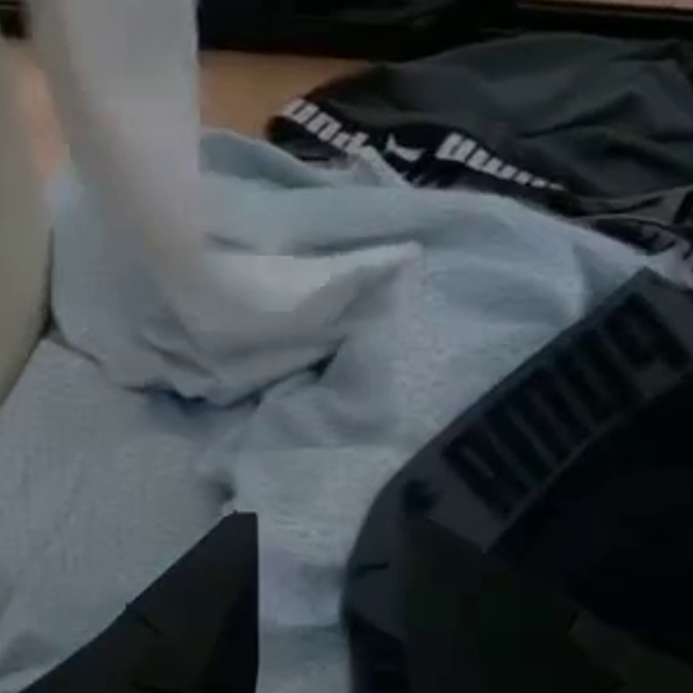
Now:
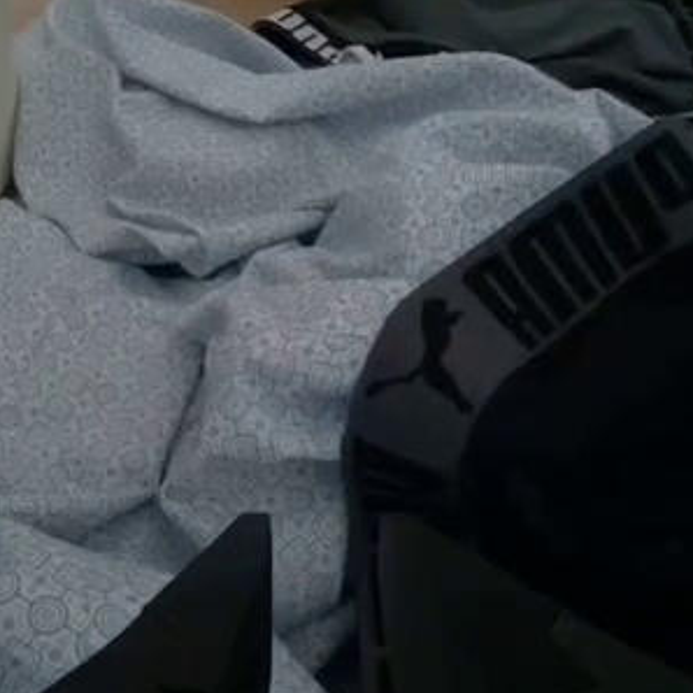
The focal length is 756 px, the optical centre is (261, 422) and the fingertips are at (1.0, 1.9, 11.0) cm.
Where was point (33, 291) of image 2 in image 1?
[73, 434]
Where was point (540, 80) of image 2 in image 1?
[524, 225]
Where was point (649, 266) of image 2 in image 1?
[623, 421]
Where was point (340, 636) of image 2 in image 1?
out of view
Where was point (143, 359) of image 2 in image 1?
[170, 496]
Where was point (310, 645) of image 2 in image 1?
out of view
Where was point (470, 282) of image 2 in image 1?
[450, 456]
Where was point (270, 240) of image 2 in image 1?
[284, 374]
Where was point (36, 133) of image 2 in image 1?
[70, 270]
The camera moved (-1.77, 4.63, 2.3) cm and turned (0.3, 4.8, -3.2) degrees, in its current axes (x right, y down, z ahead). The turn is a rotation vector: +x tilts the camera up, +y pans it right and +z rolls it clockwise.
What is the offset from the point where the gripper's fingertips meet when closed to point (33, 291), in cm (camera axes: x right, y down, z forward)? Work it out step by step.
In image 1: (73, 434)
Lens distortion: small
Without the rotation = (73, 434) rotated by (-0.3, -4.8, 3.2) degrees = (4, 426)
Parallax in y = 426 - 291 = 135 px
Pixels from centre = 426 - 422 = 4 px
Depth = (focal length * move down - pixels from centre * move ahead) / parallax = (756 * 4.63 - 4 * 2.3) / 135 = (3500.28 - 9.2) / 135 = 3491.08 / 135 = 25.9 cm
Right of the camera = (x - centre x) * depth / focal length = (33 - 261) * 25.9 / 756 = -7.8 cm
Down from the camera = (y - centre y) * depth / focal length = (291 - 422) * 25.9 / 756 = -4.5 cm
Offset = (right, down, depth) - fingertips = (-7.8, -4.5, 25.9) - (1.0, 1.9, 11.0) = (-8.8, -6.4, 14.9) cm
Would the fingertips close on that exact spot? no
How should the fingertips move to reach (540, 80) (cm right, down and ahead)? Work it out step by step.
In image 1: (524, 225)
Lens distortion: small
Without the rotation = (524, 225) rotated by (-0.3, -4.8, 3.2) degrees = (465, 247)
Parallax in y = 247 - 80 = 167 px
Pixels from centre = 247 - 422 = -175 px
Depth = (focal length * move down - pixels from centre * move ahead) / parallax = (756 * 4.63 - (-175) * 2.3) / 167 = (3500.28 - (-402.5)) / 167 = 3902.78 / 167 = 23.4 cm
Right of the camera = (x - centre x) * depth / focal length = (540 - 261) * 23.4 / 756 = 8.6 cm
Down from the camera = (y - centre y) * depth / focal length = (80 - 422) * 23.4 / 756 = -10.6 cm
Offset = (right, down, depth) - fingertips = (8.6, -10.6, 23.4) - (1.0, 1.9, 11.0) = (7.6, -12.5, 12.4) cm
Would the fingertips close on that exact spot? no
